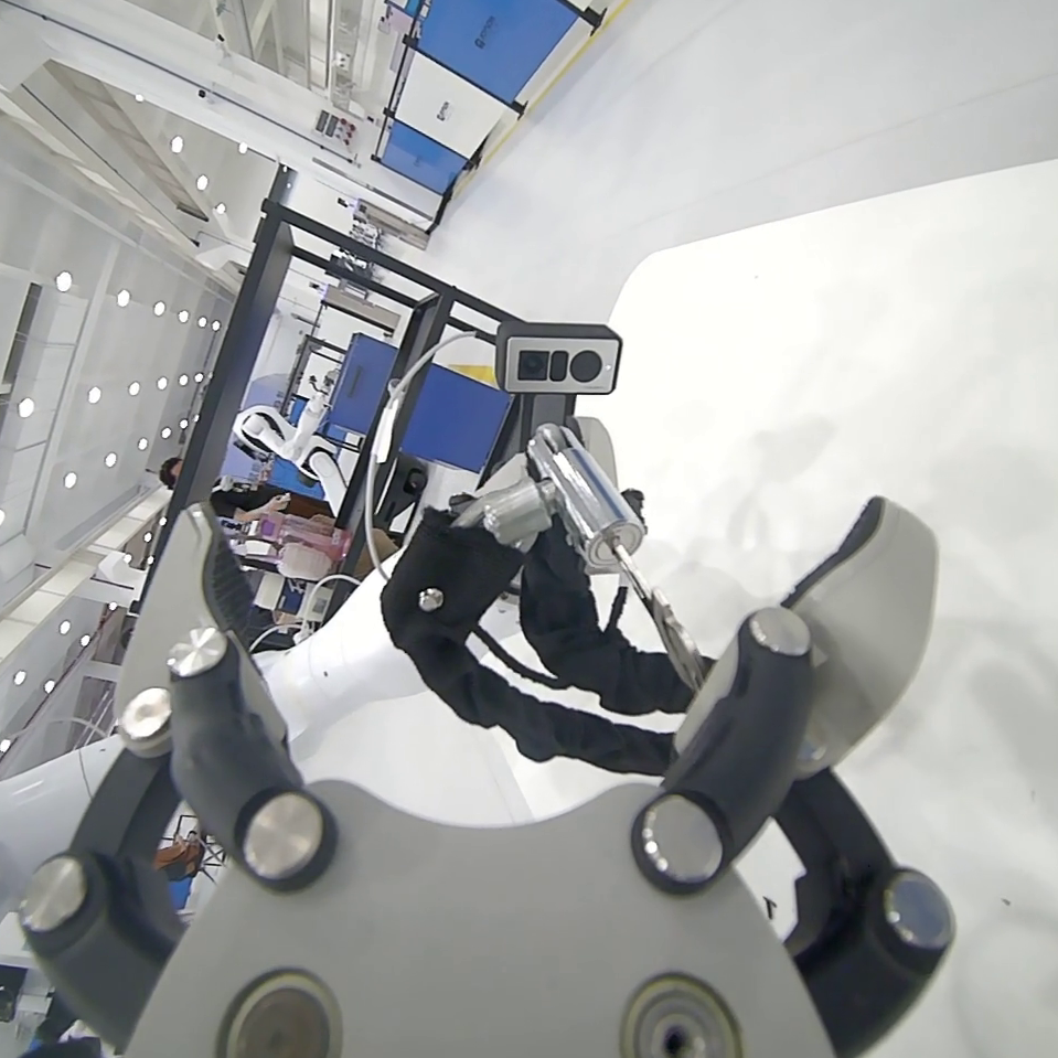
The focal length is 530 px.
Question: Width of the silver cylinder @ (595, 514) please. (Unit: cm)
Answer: 1.8

